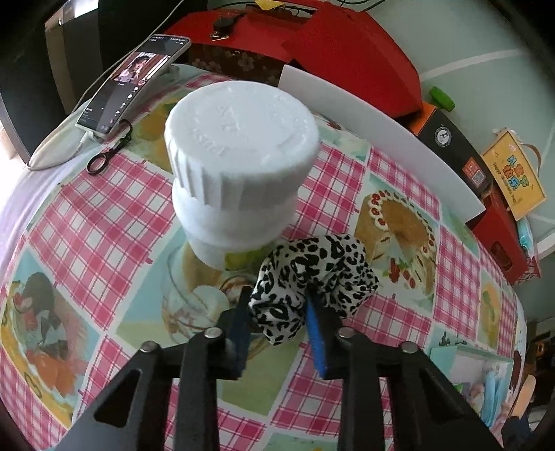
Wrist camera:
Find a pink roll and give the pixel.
No pink roll in view, so I can't say.
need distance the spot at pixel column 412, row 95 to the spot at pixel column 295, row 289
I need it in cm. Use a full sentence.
From the spot at pixel column 412, row 95 to the spot at pixel column 295, row 289 it is 29 cm.
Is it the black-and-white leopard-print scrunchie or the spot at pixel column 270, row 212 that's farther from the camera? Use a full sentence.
In this photo, of the black-and-white leopard-print scrunchie and the spot at pixel column 270, row 212, the more distant one is the black-and-white leopard-print scrunchie.
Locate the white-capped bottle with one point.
column 239, row 167
